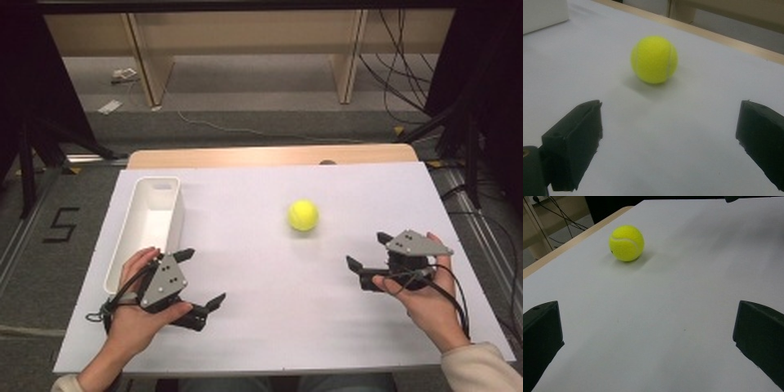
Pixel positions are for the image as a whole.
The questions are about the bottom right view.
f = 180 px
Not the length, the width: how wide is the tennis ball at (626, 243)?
6.5 centimetres
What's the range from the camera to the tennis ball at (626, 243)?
31.4 centimetres
